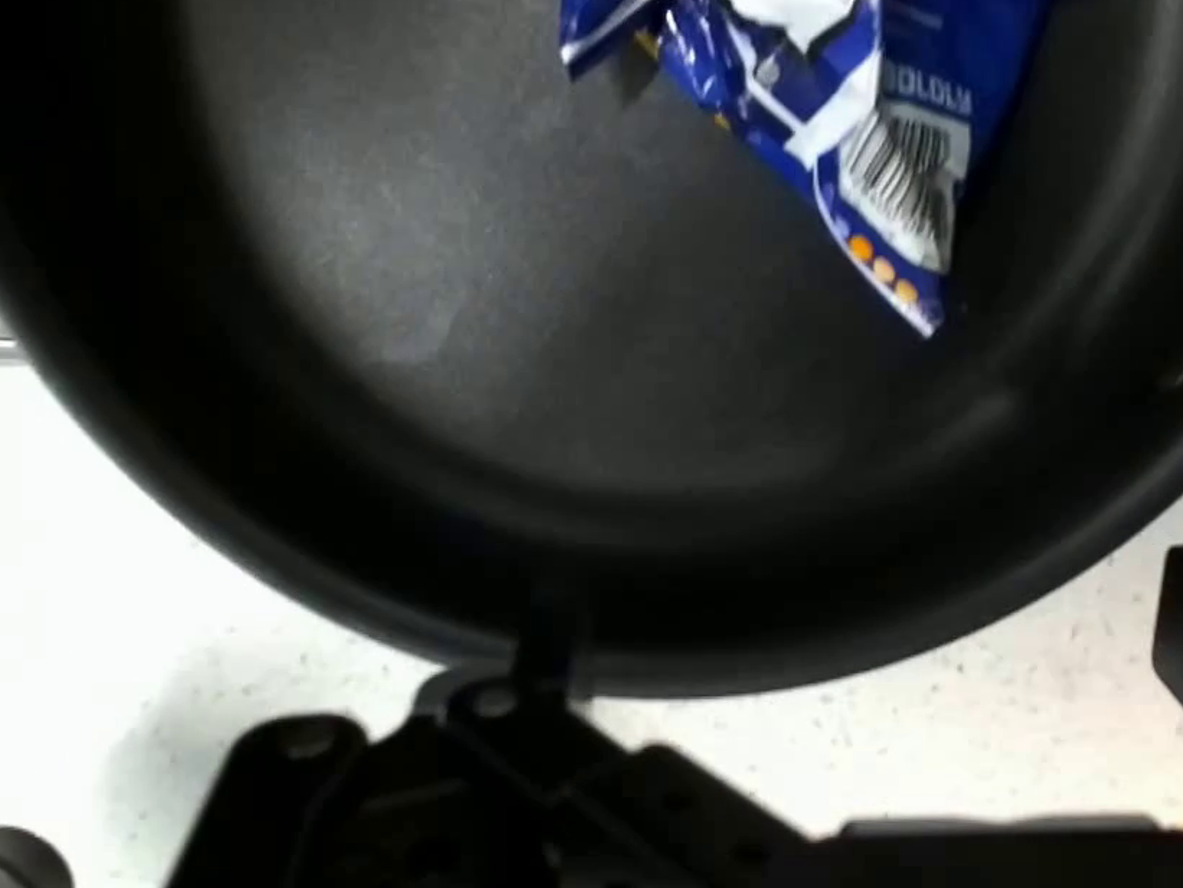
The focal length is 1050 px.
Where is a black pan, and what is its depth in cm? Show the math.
Location: (441, 314)
Opposite edges: (670, 87), (670, 692)
Apparent size = 692 - 87 = 605 px
Actual size ≈ 13.5 cm
Depth = focal length · actual size / apparent size = 1050 · 13.5 / 605 = 23.4 cm
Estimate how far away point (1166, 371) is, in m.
0.209
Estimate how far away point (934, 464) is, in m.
0.248
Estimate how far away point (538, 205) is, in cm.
24.9
